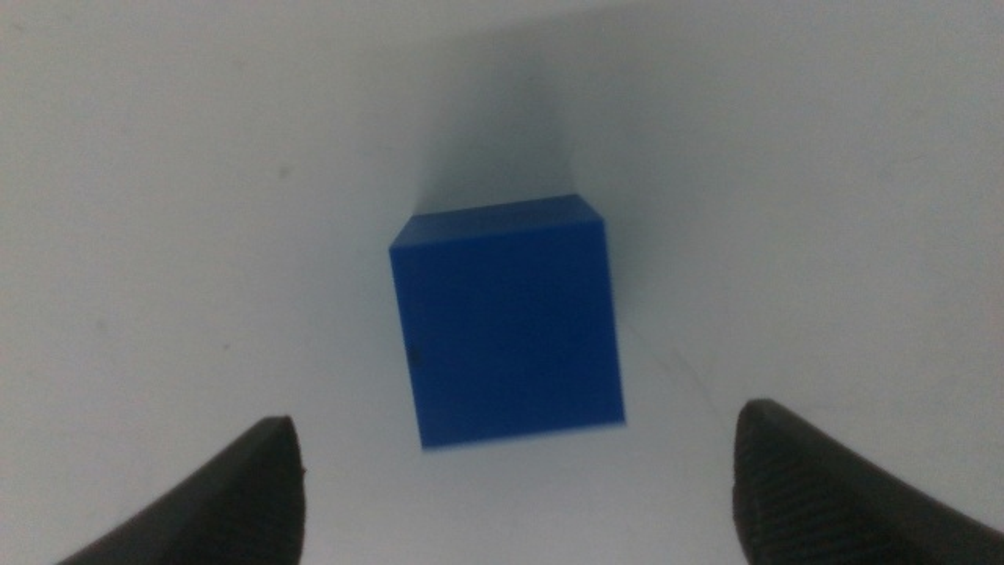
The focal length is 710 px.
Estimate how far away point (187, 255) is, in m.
0.211
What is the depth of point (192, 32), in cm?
19.9
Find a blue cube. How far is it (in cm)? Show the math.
Location: (505, 322)
Endpoints: (404, 335), (612, 307)
Apparent size = sqrt((612 - 404)**2 + (335 - 307)**2) = 210 px
Physical size ~ 4.8 cm
Depth = focal length * physical size / apparent size = 710 * 4.8 / 210 = 16.2 cm
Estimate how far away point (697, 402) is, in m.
0.222
